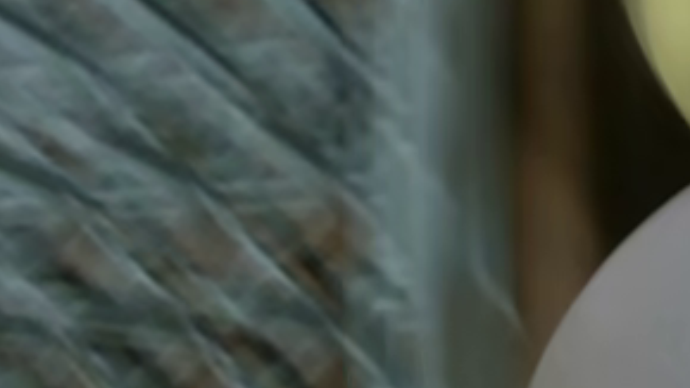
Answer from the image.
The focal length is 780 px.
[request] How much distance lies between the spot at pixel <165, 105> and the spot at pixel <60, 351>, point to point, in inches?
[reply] 4.0 inches
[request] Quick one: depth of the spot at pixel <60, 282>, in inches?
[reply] 12.6 inches
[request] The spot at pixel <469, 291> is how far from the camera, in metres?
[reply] 0.259 metres
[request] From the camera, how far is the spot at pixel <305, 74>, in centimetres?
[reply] 30.5 centimetres
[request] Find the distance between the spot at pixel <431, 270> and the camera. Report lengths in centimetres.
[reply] 26.7 centimetres
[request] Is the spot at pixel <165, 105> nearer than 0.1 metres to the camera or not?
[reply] no
